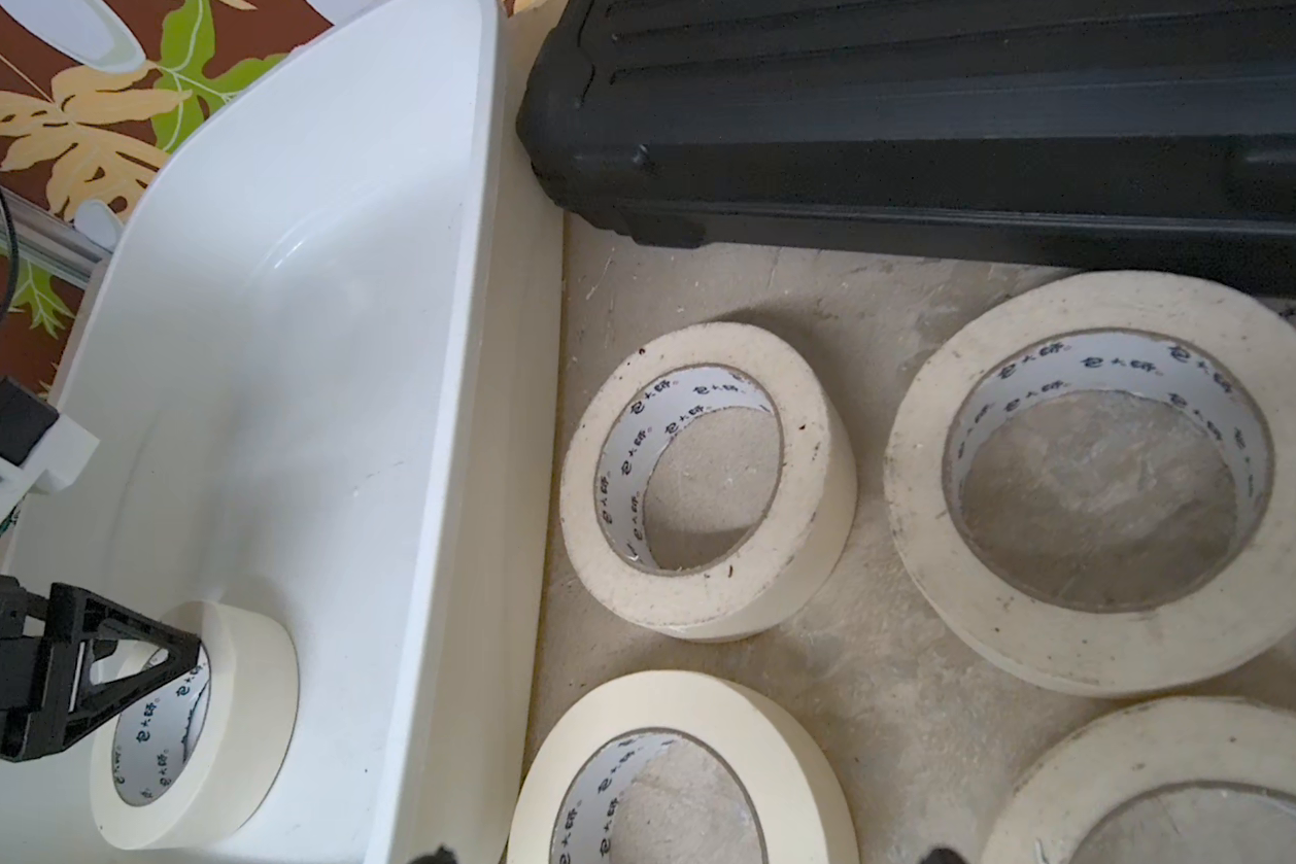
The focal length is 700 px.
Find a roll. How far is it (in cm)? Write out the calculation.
Location: (713, 367)
Edge pixels: (660, 631), (761, 329)
Span in pixels = √((761 − 660)² + (631 − 329)²) = 318 px
True span ≈ 11.2 cm
Distance = focal length × true span ÷ span in pixels = 700 × 11.2 ÷ 318 = 24.7 cm
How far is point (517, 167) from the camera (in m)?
0.320
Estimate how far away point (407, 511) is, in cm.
37.9
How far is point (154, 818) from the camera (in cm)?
34.0
